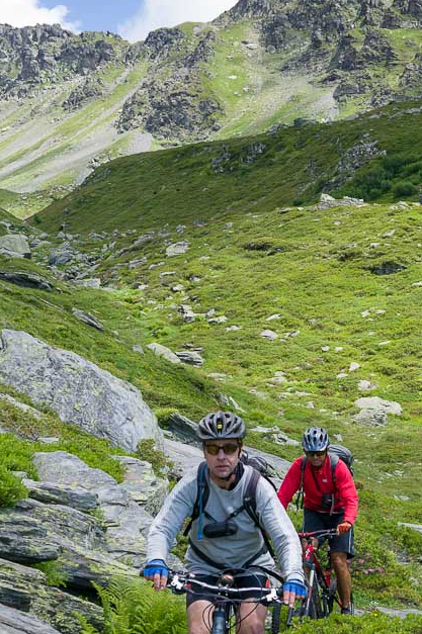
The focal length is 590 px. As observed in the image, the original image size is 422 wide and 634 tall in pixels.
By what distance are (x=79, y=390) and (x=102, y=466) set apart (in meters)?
5.80

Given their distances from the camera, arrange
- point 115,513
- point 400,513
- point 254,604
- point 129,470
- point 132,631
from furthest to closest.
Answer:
point 400,513, point 129,470, point 115,513, point 132,631, point 254,604

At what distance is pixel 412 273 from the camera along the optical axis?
52524mm

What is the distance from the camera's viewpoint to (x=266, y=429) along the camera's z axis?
28.7 m

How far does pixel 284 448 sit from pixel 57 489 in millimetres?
17093

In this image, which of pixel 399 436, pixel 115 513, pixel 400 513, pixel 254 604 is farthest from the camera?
pixel 399 436

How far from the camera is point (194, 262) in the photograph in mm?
68491

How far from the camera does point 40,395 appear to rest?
1770 cm

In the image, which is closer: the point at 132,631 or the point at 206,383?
the point at 132,631

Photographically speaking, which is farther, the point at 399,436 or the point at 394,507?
the point at 399,436

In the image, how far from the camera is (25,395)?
17193mm

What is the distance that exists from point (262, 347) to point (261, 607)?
39685mm

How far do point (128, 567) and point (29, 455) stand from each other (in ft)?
12.4

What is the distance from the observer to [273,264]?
2452 inches

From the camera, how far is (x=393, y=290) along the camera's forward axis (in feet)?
168

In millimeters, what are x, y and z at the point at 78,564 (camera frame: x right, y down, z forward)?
(-1829, 3422, 7905)

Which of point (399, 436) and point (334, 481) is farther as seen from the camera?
point (399, 436)

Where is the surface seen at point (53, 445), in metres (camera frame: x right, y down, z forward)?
(-3.63, 2.97, 13.39)

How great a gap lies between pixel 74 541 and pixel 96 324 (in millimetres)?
29870

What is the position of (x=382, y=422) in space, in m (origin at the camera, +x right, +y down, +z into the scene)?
(9.83, 6.07, 33.20)

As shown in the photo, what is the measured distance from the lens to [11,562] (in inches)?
290

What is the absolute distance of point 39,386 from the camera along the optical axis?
712 inches

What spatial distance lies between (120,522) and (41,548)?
3.15m
